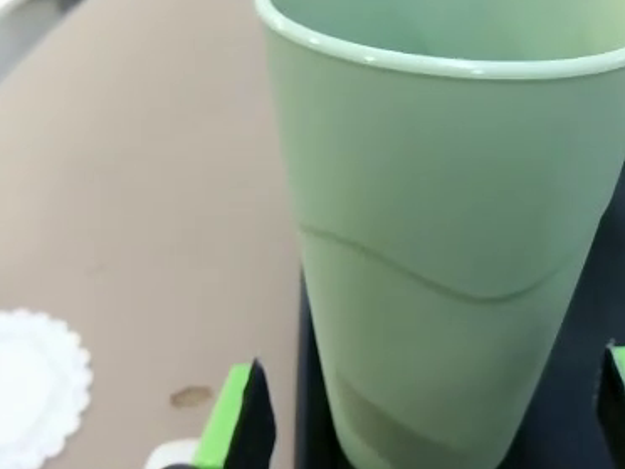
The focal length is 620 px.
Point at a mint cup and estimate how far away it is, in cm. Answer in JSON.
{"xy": [459, 84], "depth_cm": 9.2}
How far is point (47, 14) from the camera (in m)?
3.038
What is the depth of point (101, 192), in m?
0.331
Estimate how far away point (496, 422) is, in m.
0.164
